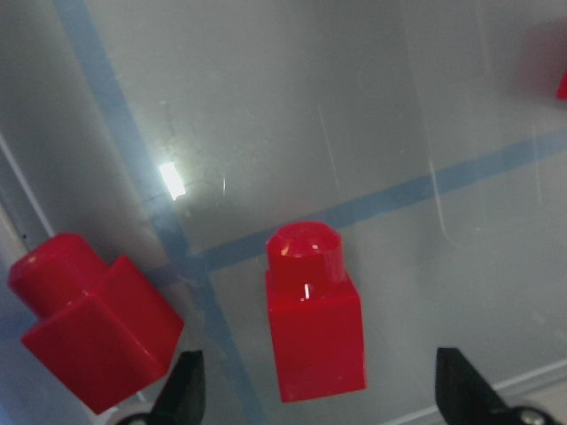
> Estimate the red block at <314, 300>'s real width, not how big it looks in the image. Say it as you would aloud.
Three centimetres.
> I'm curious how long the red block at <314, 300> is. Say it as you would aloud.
Six centimetres.
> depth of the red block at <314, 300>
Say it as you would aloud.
Thirteen centimetres.
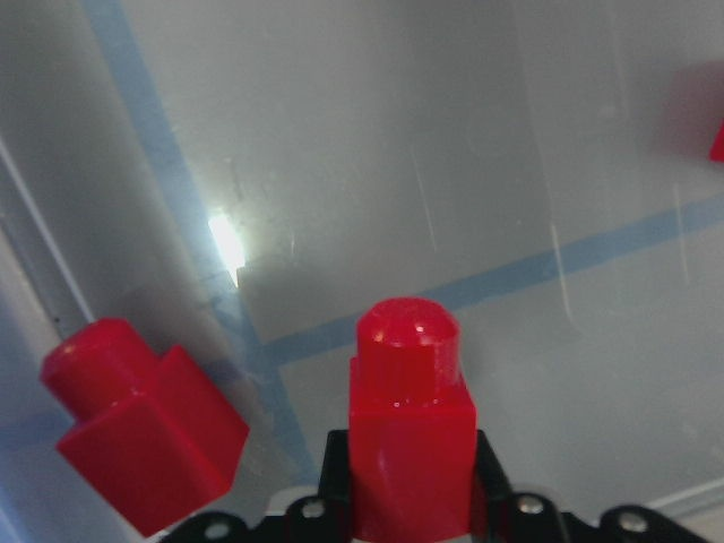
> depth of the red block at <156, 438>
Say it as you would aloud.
Fourteen centimetres.
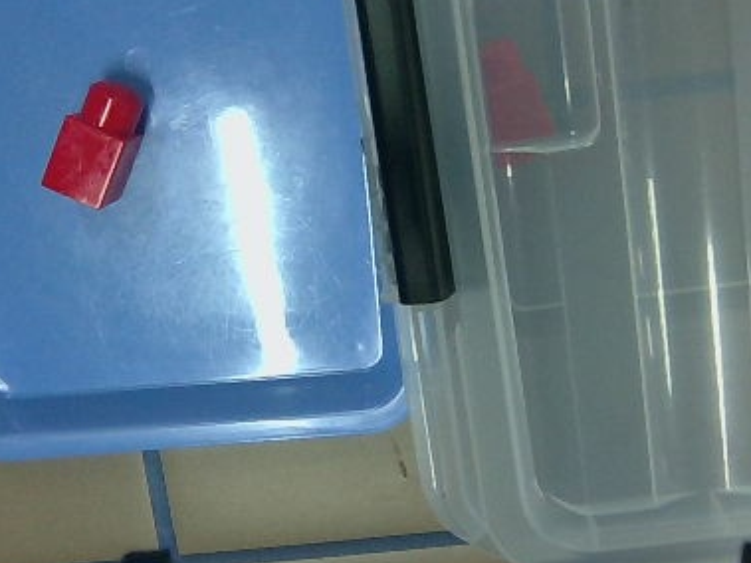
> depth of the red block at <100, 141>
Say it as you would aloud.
Forty-three centimetres.
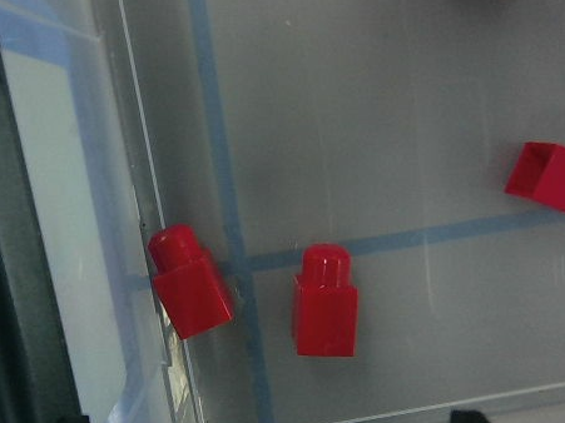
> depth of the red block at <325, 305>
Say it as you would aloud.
Thirty-one centimetres.
